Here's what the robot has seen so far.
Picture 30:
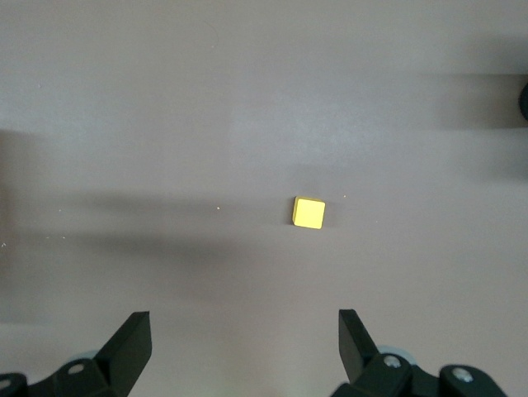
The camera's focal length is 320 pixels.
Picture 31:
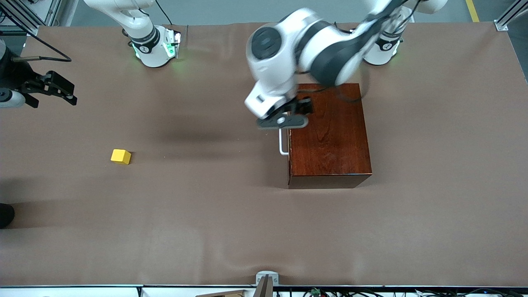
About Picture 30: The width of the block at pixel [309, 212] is 0.06 m.
